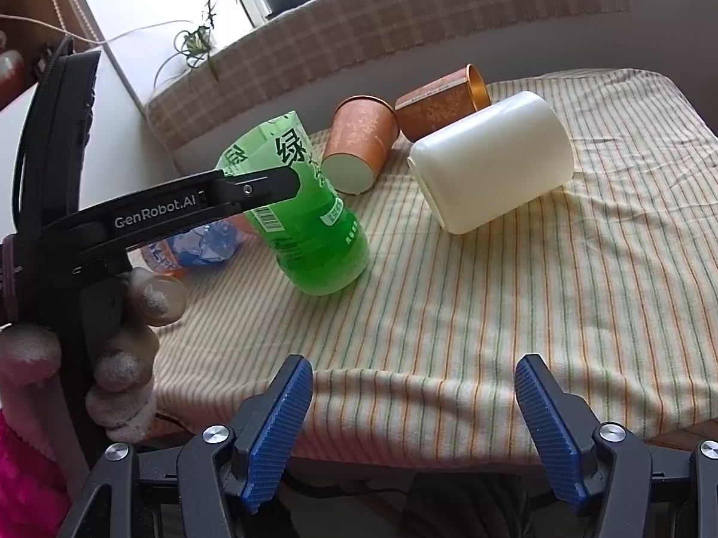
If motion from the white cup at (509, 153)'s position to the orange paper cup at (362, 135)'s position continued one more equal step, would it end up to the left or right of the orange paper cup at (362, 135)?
left
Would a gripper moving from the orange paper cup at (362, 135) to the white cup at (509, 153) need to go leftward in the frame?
no
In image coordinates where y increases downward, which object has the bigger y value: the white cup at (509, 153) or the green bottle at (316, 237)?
the green bottle
